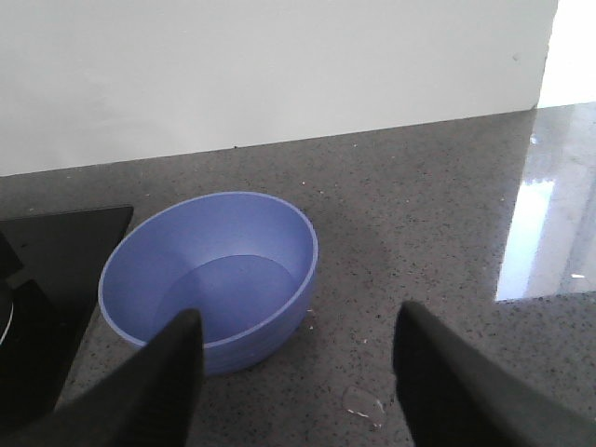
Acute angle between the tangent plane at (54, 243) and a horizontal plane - 1 deg
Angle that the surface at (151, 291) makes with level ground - 67 deg
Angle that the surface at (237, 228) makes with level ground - 78 deg
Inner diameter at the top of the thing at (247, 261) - 145 millimetres
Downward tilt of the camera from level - 40 deg
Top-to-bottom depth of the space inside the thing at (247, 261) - 64 millimetres
